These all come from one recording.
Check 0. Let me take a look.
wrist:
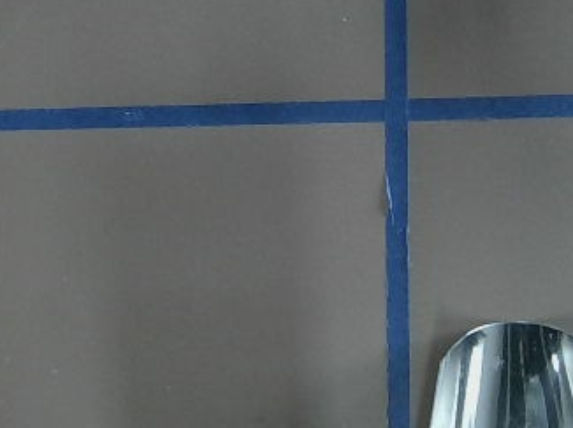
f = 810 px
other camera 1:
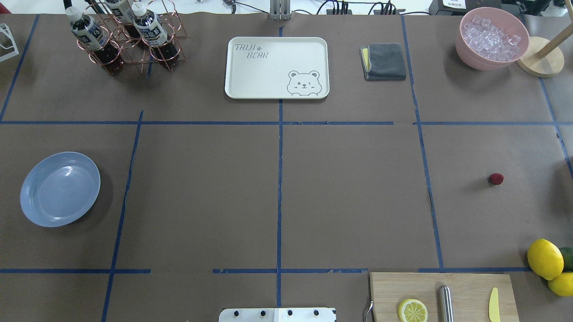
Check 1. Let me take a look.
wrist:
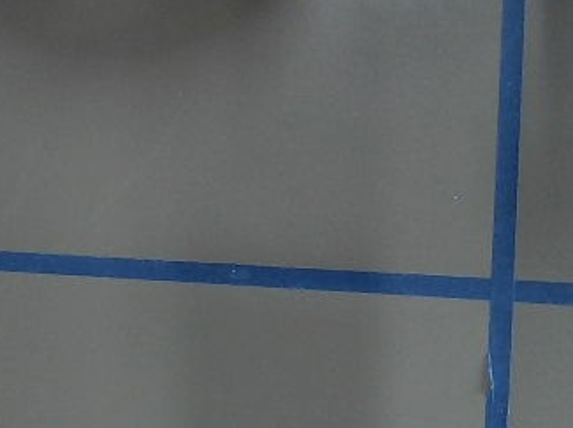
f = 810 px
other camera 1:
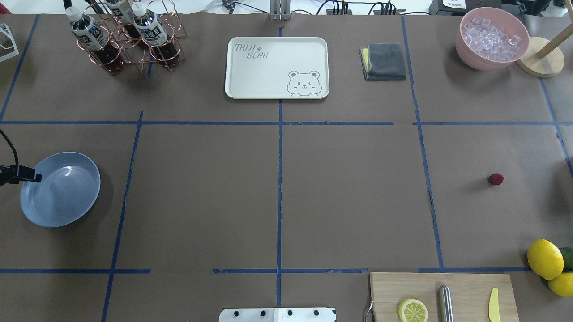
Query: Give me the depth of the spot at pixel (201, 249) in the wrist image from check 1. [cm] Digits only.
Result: 38.7
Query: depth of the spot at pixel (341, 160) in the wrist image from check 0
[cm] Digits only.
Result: 36.3
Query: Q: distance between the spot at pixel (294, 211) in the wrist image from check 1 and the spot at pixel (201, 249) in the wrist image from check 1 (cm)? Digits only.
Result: 4.8
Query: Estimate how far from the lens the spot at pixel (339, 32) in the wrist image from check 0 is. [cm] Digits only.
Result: 36.3
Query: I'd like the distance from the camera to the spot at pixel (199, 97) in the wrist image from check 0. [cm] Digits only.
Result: 37.1
